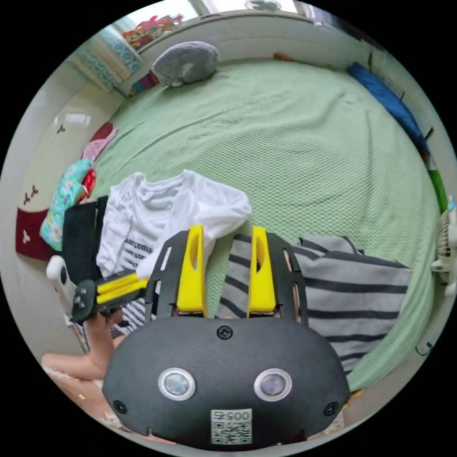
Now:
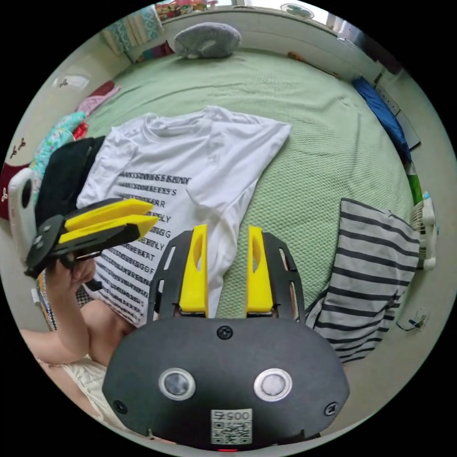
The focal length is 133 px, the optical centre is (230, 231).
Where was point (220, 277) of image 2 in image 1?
hidden
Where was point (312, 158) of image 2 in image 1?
[307, 213]
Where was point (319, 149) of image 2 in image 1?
[319, 193]
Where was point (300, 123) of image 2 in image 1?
[293, 156]
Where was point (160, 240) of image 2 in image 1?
hidden
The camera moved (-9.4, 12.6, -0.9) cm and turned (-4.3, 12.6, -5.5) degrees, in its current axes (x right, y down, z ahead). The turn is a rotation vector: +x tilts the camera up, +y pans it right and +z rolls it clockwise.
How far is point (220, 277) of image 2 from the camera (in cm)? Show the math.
Match in image 1: hidden, so can't triangulate
Estimated depth ~ 20.6 cm
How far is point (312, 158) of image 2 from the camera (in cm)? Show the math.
Match in image 1: (307, 213)
Lens distortion: too large to triangulate
Estimated depth ~ 24.2 cm
